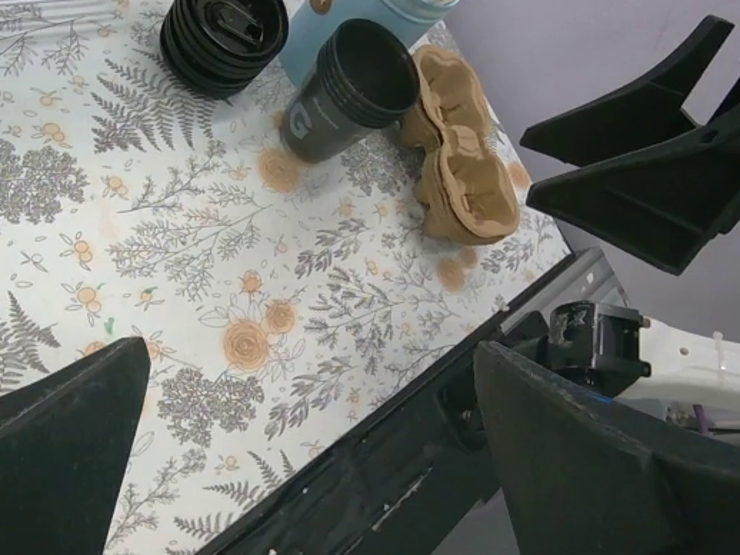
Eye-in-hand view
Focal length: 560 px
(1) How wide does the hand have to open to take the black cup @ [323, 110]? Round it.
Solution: The black cup @ [323, 110] measures 0.07 meters across.
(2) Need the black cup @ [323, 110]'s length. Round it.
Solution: At its longest, the black cup @ [323, 110] measures roughly 0.13 meters.
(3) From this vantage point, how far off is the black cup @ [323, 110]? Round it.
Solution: The range from the camera to the black cup @ [323, 110] is 0.47 meters.
